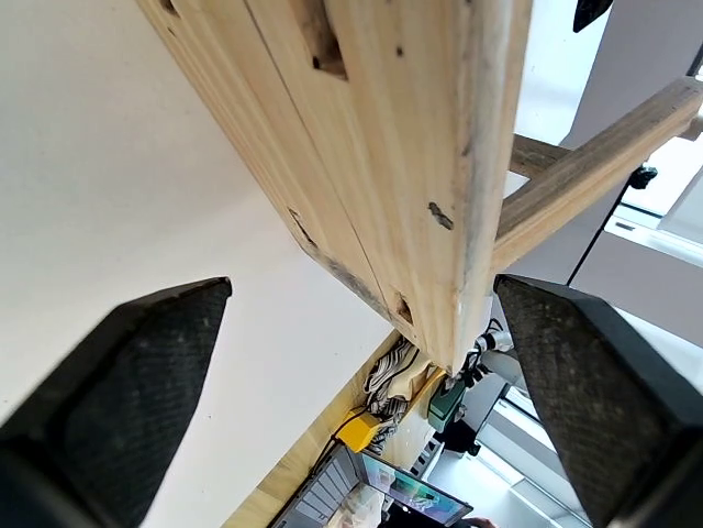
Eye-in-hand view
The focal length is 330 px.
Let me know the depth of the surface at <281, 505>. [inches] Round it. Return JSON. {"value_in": 20}
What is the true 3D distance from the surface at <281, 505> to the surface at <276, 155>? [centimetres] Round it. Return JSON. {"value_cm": 56}
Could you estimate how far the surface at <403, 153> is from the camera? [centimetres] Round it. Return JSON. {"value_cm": 8}
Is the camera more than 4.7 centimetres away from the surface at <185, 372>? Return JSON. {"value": true}
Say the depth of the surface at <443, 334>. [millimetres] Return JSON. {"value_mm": 141}
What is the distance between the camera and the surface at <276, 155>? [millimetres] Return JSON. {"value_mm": 142}
